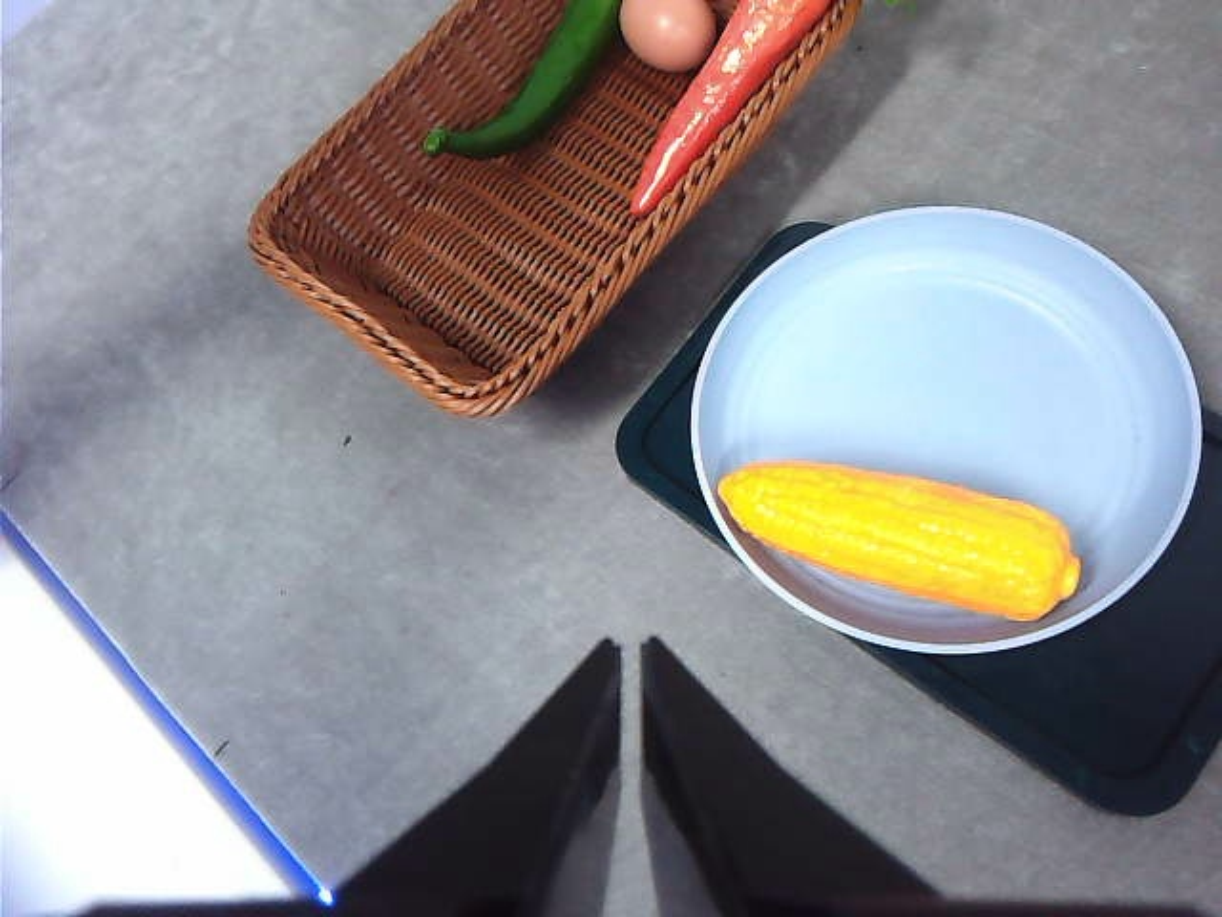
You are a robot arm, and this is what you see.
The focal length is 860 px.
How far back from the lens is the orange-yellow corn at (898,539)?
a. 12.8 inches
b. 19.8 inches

a

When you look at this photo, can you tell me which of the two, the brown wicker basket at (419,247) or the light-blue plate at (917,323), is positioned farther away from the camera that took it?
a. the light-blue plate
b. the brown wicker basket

b

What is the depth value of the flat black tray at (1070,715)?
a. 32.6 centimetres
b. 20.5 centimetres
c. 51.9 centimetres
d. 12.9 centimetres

a

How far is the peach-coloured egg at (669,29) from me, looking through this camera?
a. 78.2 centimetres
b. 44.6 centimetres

b

